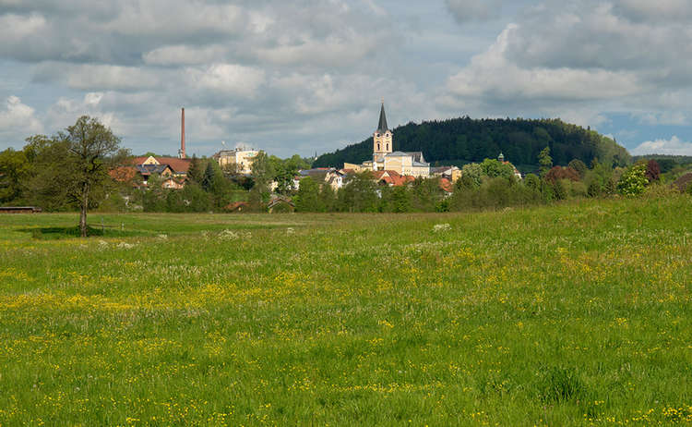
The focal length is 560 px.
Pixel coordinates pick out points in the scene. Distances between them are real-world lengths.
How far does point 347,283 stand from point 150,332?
23.9 feet

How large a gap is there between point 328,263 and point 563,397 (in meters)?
14.2

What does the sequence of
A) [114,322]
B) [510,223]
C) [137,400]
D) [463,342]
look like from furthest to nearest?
[510,223], [114,322], [463,342], [137,400]

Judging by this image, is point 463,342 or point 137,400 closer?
point 137,400

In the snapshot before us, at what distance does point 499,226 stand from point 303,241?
9841 millimetres

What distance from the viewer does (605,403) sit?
23.1ft

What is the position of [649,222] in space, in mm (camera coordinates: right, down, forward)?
(13999, 405, 25672)

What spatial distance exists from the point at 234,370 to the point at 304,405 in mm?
2102

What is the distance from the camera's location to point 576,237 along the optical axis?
23.7 meters

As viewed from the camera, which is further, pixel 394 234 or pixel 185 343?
pixel 394 234

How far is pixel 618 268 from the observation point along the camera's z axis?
667 inches

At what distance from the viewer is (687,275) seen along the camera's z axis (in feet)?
50.6

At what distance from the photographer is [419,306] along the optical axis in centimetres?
1392

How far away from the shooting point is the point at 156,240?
34.1 m

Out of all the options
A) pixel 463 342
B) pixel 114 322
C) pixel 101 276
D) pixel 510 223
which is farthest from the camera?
pixel 510 223

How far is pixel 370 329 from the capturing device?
1164 cm

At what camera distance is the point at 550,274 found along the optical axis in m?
17.0

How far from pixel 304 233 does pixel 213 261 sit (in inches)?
356

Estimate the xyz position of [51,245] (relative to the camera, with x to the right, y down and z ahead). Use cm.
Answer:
(-2005, 217, 3781)

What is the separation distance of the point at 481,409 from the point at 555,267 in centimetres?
1207

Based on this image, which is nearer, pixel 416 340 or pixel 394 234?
pixel 416 340

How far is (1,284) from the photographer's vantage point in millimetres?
20297

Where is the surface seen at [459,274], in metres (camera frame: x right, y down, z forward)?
(3.67, 1.99, 18.03)
